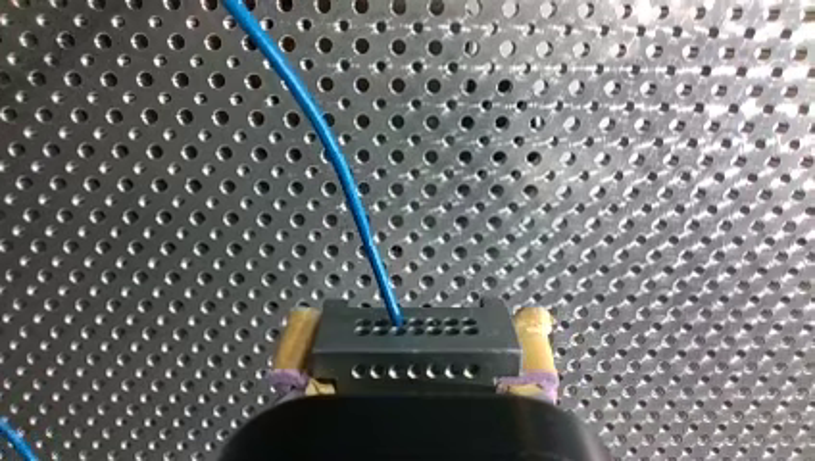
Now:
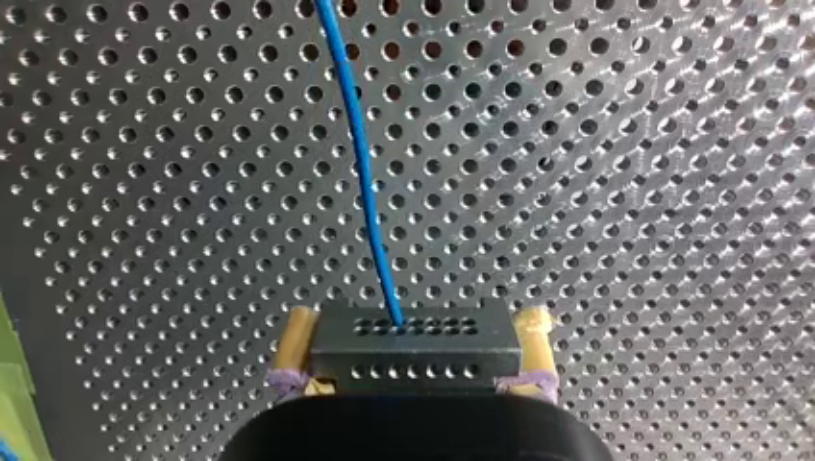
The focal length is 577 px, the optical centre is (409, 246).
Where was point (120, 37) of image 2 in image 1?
[62, 292]
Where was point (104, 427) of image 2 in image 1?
out of view
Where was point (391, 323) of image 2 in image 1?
on the gripper
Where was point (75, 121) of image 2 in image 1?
[23, 348]
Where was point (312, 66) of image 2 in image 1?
[210, 315]
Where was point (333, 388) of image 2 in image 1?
moved
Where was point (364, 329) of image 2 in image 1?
on the gripper
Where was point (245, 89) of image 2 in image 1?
[158, 329]
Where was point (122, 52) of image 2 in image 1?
[62, 302]
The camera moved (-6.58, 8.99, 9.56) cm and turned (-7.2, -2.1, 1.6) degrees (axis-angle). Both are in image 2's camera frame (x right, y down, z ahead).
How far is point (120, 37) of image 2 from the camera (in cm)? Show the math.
Match in image 1: (62, 292)
Lens distortion: small
Corrected for the turn = (62, 292) rotated by (7.2, 2.1, -1.6) degrees = (92, 228)
Shift in y = 228 - 37 = 191 px
Pixels from centre = 228 - 246 = -18 px
Depth = (focal length * move down - pixels from centre * move ahead) / shift = (577 * 8.99 - (-18) * 9.56) / 191 = (5187.23 - (-172.08)) / 191 = 5359.31 / 191 = 28.1 cm
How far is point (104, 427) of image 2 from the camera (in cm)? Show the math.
Match in image 1: out of view, so can't triangulate
Depth ≈ 40.9 cm
